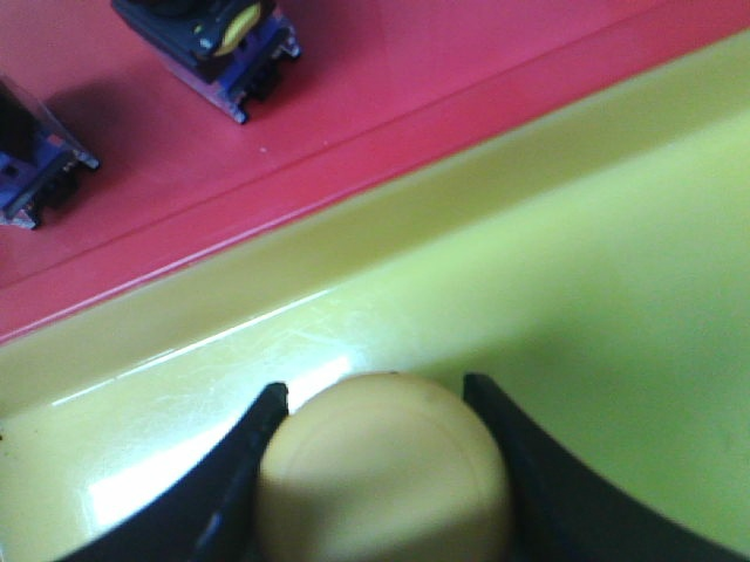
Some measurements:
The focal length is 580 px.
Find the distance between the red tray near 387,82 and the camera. I'd say 17.8 centimeters.
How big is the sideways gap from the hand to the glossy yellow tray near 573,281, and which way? 5.3 centimeters right, more or less.
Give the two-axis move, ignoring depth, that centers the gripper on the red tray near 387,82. Correction is 0.1 centimeters right and 6.2 centimeters up.
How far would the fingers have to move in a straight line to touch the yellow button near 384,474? Around 3.5 centimeters, I'd say.
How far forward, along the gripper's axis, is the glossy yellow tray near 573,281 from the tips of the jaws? That'd be 5.2 centimeters.
